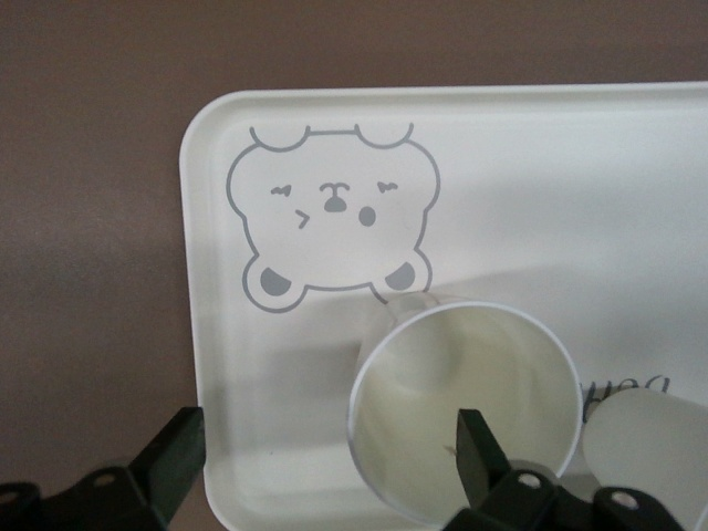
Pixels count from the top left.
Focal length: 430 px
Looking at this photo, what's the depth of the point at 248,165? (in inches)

8.1 in

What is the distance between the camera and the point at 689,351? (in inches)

8.9 in

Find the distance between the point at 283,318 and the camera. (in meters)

0.214 m

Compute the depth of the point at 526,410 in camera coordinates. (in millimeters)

175 mm

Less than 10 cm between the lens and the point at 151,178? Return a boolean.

False

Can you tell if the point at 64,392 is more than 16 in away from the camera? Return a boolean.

False

